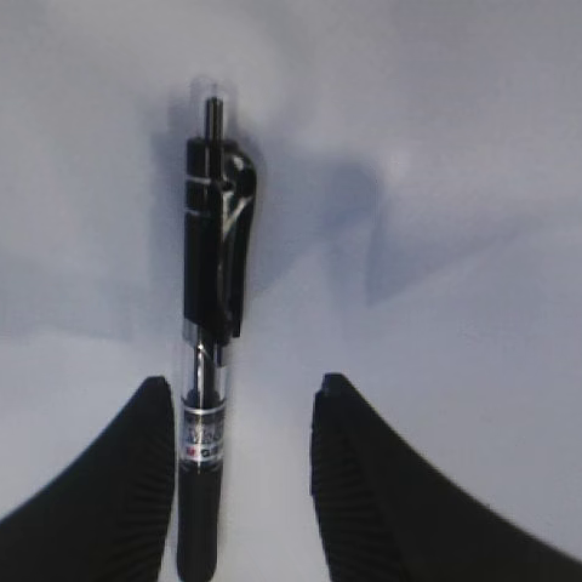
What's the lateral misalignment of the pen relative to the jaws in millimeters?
4 left

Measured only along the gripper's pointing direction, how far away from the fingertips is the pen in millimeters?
31

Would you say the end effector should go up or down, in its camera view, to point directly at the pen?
up

